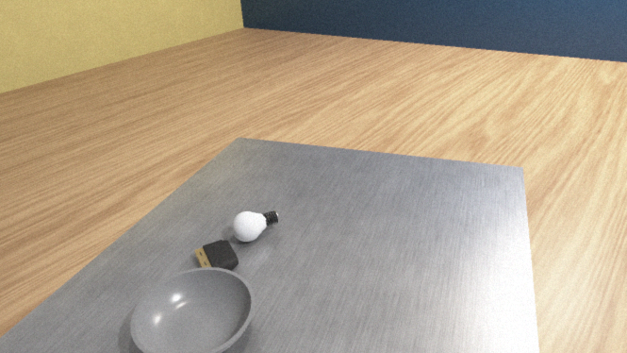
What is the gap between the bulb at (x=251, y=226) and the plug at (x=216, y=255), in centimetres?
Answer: 0.8
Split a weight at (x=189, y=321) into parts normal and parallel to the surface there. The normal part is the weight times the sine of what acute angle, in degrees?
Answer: 90
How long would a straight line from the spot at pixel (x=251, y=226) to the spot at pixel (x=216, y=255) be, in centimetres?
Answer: 4.1
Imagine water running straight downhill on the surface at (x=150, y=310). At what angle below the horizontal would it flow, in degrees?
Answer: 53
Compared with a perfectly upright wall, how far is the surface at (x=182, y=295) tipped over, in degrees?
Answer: 47
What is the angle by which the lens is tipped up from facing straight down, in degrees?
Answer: 61
